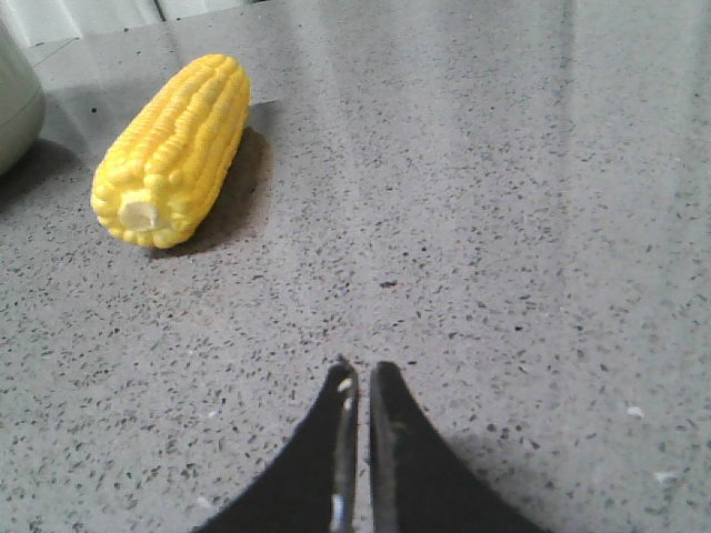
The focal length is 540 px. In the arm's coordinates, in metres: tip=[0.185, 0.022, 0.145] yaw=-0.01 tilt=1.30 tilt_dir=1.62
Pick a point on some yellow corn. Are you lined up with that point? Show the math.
Yellow corn: pixel (159, 178)
Spot straight below the gripper: (394, 492)
Error right in the picture ≈ -0.078 m
Error up in the picture ≈ 0.119 m
Picture right, in the arm's axes = (cos(yaw), sin(yaw)) = (cos(-0.01), sin(-0.01)) = (1.000, -0.010)
Picture up, in the arm's axes = (-sin(yaw), cos(yaw)) = (0.010, 1.000)
Move = error right × picture right + error up × picture up = -0.078 × (1.000, -0.010) + 0.119 × (0.010, 1.000) = (-0.077, 0.120) m
Goal = tip + move = (0.185, 0.022) + (-0.077, 0.120) = (0.108, 0.142) m
Distance to move = √((-0.077)² + 0.120²) = 0.143 m
Lined up (within 0.02 m)? 0.143 ≥ 0.02, so no
